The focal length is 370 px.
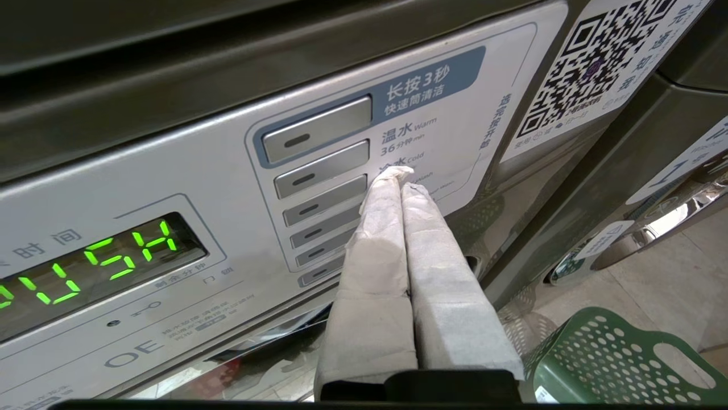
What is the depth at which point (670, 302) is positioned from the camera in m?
1.046

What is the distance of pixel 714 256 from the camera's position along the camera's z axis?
3.650 feet

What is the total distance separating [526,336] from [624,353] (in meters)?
0.244

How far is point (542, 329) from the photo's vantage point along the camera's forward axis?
38.66 inches

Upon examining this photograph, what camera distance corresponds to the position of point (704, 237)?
1.142m

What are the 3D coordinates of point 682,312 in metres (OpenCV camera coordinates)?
(0.903, 0.285, 1.029)

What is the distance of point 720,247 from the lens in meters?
1.126

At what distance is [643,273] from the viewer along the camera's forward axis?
1089mm

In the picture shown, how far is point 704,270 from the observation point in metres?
1.092

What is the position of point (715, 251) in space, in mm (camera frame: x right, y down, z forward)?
(1083, 122, 1121)

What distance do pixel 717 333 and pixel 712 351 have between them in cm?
8.4

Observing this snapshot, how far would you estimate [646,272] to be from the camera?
109.1 centimetres

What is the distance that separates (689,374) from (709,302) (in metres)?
0.527

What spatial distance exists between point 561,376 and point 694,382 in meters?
0.295
